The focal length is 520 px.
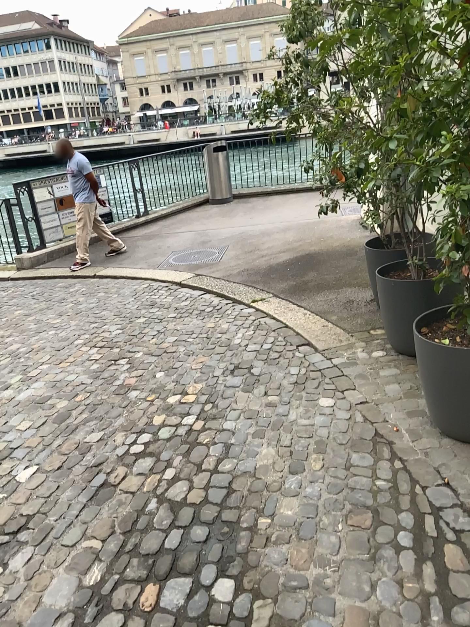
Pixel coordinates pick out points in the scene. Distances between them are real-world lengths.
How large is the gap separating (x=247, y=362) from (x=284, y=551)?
1714 mm

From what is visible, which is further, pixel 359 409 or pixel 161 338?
pixel 161 338

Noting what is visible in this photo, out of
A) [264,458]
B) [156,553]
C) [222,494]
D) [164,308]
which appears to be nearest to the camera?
[156,553]

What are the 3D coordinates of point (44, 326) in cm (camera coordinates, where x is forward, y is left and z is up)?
(477, 175, -18)

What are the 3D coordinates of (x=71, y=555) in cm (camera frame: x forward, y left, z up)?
(204, 64, -98)

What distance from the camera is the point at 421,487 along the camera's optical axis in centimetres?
221

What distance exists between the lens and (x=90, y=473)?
255 centimetres

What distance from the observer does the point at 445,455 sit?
7.82 ft

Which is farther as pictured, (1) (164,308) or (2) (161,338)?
(1) (164,308)

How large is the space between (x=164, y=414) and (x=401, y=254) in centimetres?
205

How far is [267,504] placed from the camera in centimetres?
220

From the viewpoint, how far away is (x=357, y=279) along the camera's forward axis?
4.91m

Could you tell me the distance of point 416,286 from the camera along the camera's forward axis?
314 cm

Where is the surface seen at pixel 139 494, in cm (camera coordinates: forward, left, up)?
(234, 43, -85)

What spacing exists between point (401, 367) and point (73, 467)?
6.60 ft

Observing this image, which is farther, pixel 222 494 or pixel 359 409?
pixel 359 409

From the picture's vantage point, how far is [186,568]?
192 centimetres

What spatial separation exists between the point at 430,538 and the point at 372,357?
5.14 feet

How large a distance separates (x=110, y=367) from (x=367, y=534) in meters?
2.29

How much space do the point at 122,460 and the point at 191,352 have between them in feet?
4.38

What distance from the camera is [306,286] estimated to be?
16.3ft

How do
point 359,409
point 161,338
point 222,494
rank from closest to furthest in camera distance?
point 222,494 → point 359,409 → point 161,338

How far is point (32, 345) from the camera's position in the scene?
433 cm
